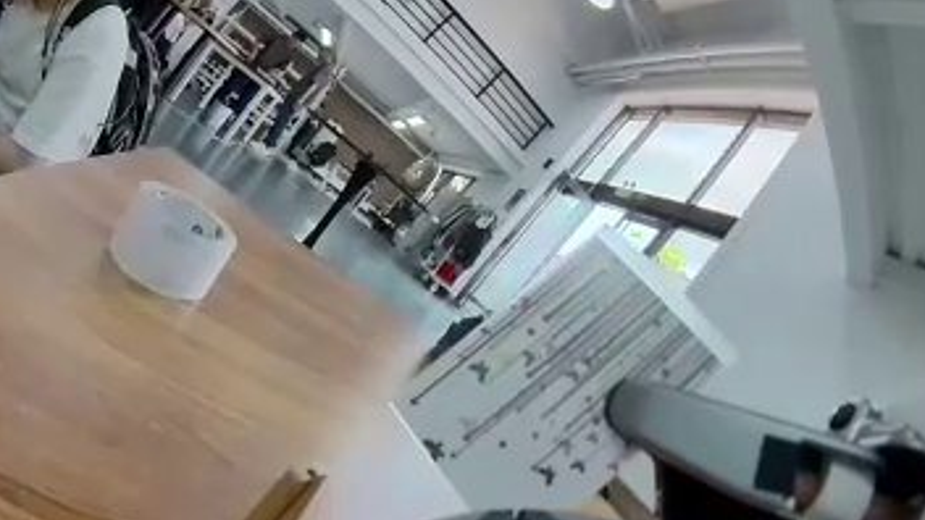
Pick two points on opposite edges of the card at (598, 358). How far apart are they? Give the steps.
True size ≈ 13.8 cm
Edge pixels: (449, 478), (685, 289)
Apparent size = √((685 − 449)² + (478 − 289)²) = 302 px
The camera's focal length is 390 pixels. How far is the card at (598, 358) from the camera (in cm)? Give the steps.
Depth = focal length × true size / apparent size = 390 × 13.8 / 302 = 17.8 cm
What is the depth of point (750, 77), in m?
3.579
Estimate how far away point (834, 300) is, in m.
2.272
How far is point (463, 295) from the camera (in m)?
5.049
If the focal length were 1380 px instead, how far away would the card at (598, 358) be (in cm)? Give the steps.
Depth = focal length × true size / apparent size = 1380 × 13.8 / 302 = 63.1 cm
